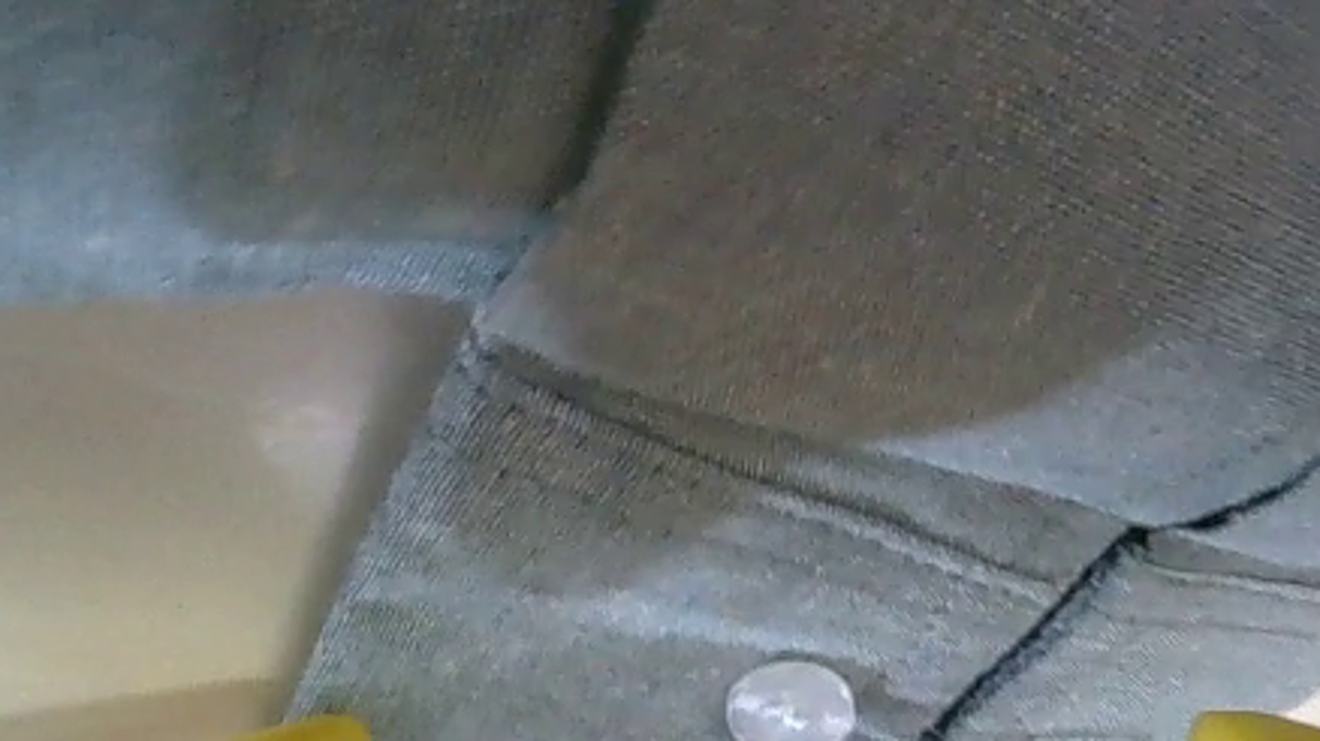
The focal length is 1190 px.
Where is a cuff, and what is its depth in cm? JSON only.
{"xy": [697, 640], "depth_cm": 10.1}
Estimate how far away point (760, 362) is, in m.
0.083
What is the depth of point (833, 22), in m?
0.071
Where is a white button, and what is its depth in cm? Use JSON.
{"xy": [794, 712], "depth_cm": 11.0}
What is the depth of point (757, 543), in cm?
9.4
